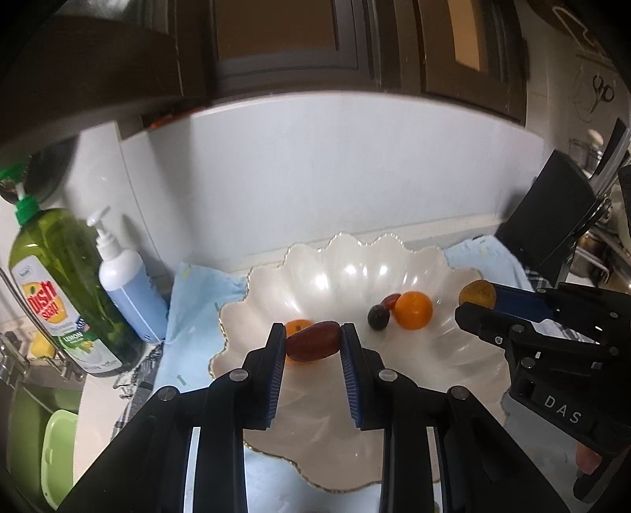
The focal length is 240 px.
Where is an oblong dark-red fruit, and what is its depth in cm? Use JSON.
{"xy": [314, 345], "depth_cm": 11.4}
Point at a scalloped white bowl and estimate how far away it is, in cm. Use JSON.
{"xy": [343, 256], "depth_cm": 30.6}
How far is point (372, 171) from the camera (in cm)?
28.0
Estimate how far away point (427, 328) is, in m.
0.252
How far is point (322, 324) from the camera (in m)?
0.125
